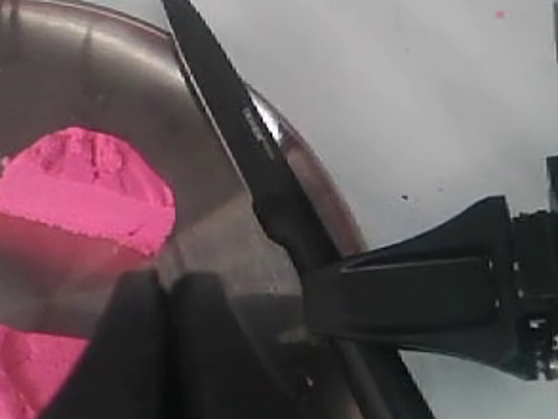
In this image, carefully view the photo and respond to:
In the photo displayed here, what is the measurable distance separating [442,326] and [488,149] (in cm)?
22.2

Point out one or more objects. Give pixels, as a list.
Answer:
- knife [284,229]

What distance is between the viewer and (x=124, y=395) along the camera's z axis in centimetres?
8.7

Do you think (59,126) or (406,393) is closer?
(406,393)

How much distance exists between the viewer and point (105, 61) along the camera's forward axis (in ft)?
1.285

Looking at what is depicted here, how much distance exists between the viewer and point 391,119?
1.488 ft

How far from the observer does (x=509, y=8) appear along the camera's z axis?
0.534 meters

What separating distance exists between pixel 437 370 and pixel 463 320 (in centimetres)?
14.2

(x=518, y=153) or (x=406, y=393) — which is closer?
(x=406, y=393)

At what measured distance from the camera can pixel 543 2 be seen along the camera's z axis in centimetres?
55.0

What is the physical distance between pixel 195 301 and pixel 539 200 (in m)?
0.382

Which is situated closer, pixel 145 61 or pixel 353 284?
pixel 353 284

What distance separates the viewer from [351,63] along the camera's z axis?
46.0 cm

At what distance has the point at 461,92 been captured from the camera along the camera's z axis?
48.3cm

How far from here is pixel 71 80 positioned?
383 millimetres

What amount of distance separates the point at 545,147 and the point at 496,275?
9.58 inches

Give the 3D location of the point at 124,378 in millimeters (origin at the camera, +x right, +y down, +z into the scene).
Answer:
(-15, 16, 90)

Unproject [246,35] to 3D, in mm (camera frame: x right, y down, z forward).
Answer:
(-15, -82, 441)
